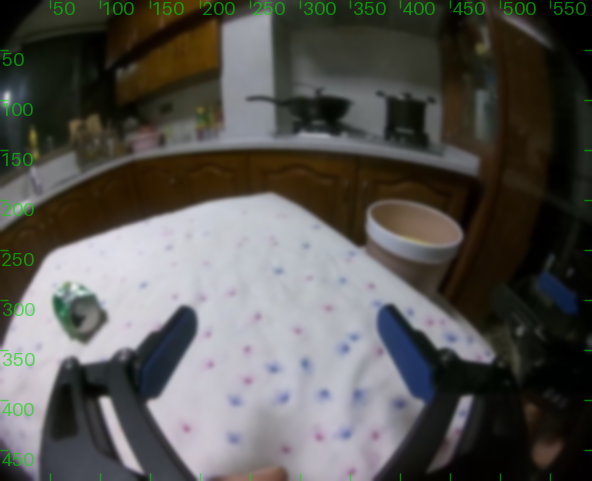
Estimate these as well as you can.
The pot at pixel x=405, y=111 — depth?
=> ~785 millimeters
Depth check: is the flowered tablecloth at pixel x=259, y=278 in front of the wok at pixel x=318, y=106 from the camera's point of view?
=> Yep
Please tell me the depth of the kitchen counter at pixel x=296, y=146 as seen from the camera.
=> ~814 millimeters
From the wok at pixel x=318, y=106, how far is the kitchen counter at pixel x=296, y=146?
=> ~297 millimeters
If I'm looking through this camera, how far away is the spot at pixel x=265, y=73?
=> ~963 millimeters
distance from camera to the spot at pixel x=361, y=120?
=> ~1144 millimeters
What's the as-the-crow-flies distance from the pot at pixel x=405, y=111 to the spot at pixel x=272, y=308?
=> ~1009 millimeters
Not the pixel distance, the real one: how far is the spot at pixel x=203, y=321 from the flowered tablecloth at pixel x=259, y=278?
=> ~96 millimeters
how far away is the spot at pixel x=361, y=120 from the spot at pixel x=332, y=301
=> ~1246 millimeters
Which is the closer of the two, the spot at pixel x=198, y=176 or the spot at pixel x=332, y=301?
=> The spot at pixel x=332, y=301
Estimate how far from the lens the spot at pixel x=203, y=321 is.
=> ~233 millimeters
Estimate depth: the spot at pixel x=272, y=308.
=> ~251 millimeters
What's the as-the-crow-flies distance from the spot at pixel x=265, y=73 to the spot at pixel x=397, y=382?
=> ~1320 millimeters
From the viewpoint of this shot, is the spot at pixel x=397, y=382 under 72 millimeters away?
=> Nope
